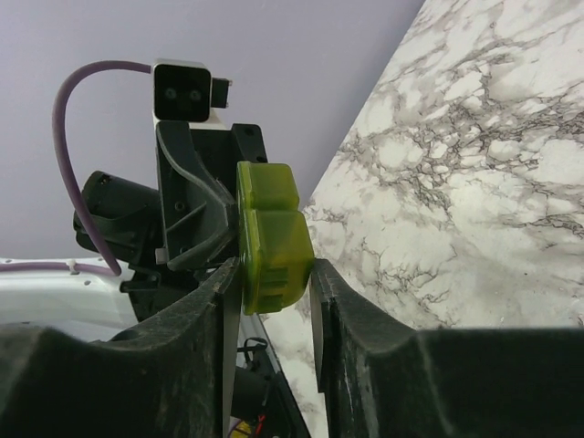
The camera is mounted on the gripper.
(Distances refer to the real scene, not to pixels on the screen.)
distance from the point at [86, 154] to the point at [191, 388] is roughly 676 mm
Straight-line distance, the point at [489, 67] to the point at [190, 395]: 498 mm.
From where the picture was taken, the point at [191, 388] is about 63 mm away.
